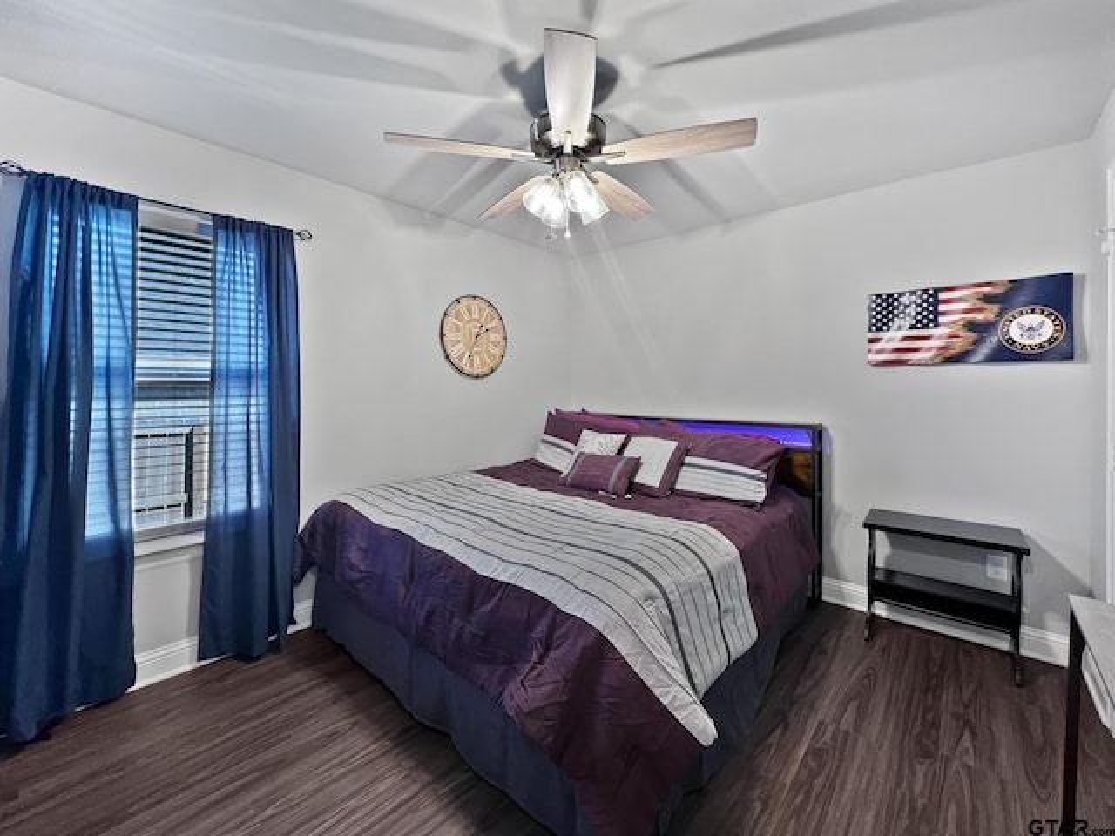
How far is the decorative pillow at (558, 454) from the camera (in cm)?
361.9
